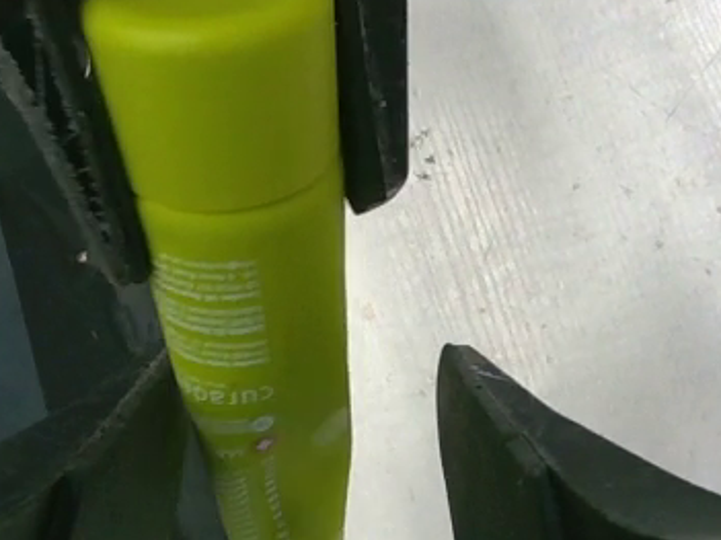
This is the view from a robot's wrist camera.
Which is nearer to us in this shot, the spot at pixel 611,530 or the spot at pixel 430,282?
That would be the spot at pixel 611,530.

What's the camera depth reading for the spot at pixel 40,70? Answer in meters. No need to be exact.
About 0.08 meters from the camera.

Estimate the real-world distance between the spot at pixel 430,282 and the spot at pixel 627,171. Answer in meters. No need to be exact.
Close to 0.09 meters.

what is distance of the spot at pixel 475,508 to the camera
Answer in meters. No need to be exact.
The depth is 0.11 meters.

nearer the camera? the spot at pixel 206,66 or the spot at pixel 627,171
Going with the spot at pixel 206,66.

Quick one: depth of the spot at pixel 637,70? Answer in meters. No need to be exact.
Maybe 0.32 meters.

In three-dimensional space, how far apart are the spot at pixel 475,508 and the spot at pixel 637,70? Answer in meters. No need to be exact.
About 0.26 meters, straight-line.

I need the actual distance from the spot at pixel 40,70 to the spot at pixel 206,66, not the on-screen one. Answer in meters. No need to be exact.
Looks like 0.02 meters.

